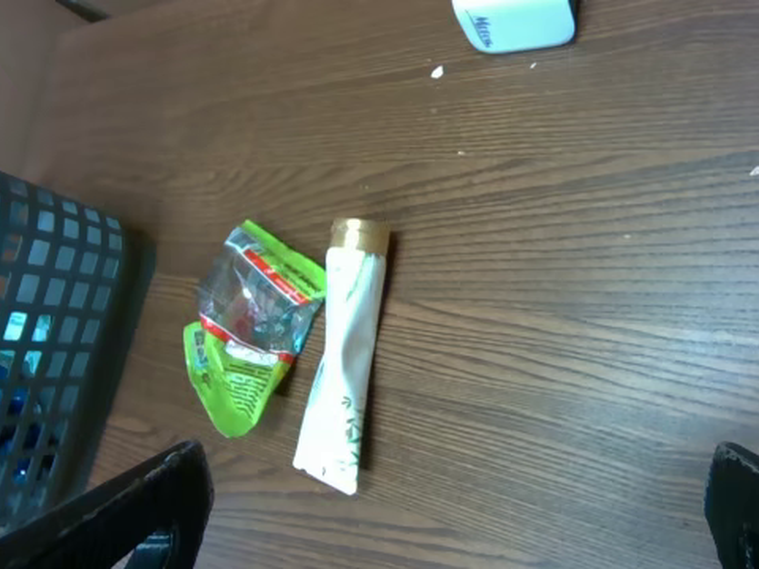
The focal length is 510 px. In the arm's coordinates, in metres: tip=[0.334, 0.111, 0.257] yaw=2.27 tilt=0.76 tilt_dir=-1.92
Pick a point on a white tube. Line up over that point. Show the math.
White tube: pixel (328, 451)
Where the gripper would land: (635, 414)
Error right in the picture ≈ -0.229 m
Error up in the picture ≈ -0.033 m
Picture right, in the arm's axes = (cos(yaw), sin(yaw)) = (cos(2.27), sin(2.27)) = (-0.644, 0.765)
Picture up, in the arm's axes = (-sin(yaw), cos(yaw)) = (-0.765, -0.644)
Move = error right × picture right + error up × picture up = -0.229 × (-0.644, 0.765) + (-0.033) × (-0.765, -0.644) = (0.173, -0.154) m
New position = tip + move = (0.334, 0.111) + (0.173, -0.154) = (0.507, -0.043) m
Distance to move = √(0.173² + (-0.154)²) = 0.232 m
Lined up to begin with (within 0.02 m)? 0.232 ≥ 0.02, so no
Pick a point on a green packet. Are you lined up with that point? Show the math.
Green packet: pixel (261, 291)
Where the gripper would land: (635, 414)
Error right in the picture ≈ -0.310 m
Error up in the picture ≈ 0.101 m
Picture right, in the arm's axes = (cos(yaw), sin(yaw)) = (cos(2.27), sin(2.27)) = (-0.644, 0.765)
Picture up, in the arm's axes = (-sin(yaw), cos(yaw)) = (-0.765, -0.644)
Move = error right × picture right + error up × picture up = -0.310 × (-0.644, 0.765) + 0.101 × (-0.765, -0.644) = (0.122, -0.302) m
New position = tip + move = (0.334, 0.111) + (0.122, -0.302) = (0.456, -0.191) m
Distance to move = √(0.122² + (-0.302)²) = 0.326 m
Lined up (within 0.02 m)? 0.326 ≥ 0.02, so no
